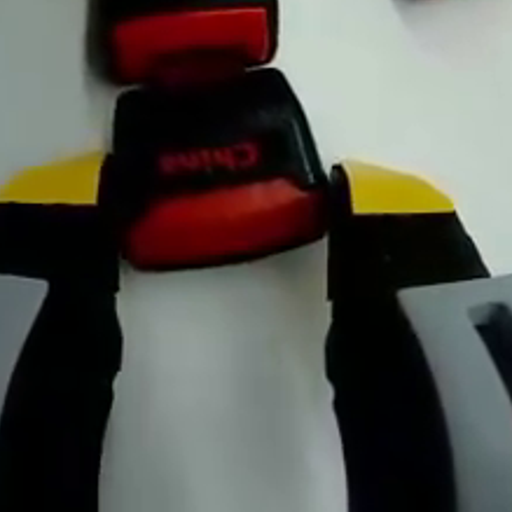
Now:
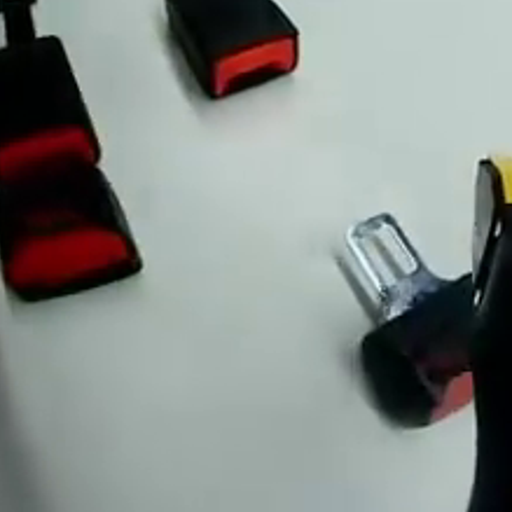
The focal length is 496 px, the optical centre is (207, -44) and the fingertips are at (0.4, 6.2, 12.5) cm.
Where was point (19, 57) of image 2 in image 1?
out of view
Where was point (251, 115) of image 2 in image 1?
[468, 25]
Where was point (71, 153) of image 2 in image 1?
[234, 47]
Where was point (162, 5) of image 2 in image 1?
out of view
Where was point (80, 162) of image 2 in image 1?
[247, 65]
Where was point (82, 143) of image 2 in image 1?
[253, 33]
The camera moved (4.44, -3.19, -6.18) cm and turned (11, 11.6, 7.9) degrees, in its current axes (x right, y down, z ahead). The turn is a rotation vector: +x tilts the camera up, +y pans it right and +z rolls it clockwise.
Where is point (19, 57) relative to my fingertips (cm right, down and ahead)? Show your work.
Match in image 1: out of view, so can't triangulate
Depth by eye ≈ 23.2 cm
Right of the camera ≈ -9.4 cm
Down from the camera ≈ 5.1 cm
From the fingertips = (right, down, depth) - fingertips = (-9.4, 5.1, 23.2) - (0.4, 6.2, 12.5) = (-9.8, -1.1, 10.7) cm
Is that point where the fingertips would close? no
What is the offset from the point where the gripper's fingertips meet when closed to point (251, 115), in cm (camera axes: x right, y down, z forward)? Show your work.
Match in image 1: (468, 25)
Lens distortion: too large to triangulate
Depth by eye ≈ 23.0 cm
Right of the camera ≈ 2.1 cm
Down from the camera ≈ 7.7 cm
From the fingertips = (right, down, depth) - fingertips = (2.1, 7.7, 23.0) - (0.4, 6.2, 12.5) = (1.7, 1.5, 10.5) cm
Is that point where the fingertips would close? no
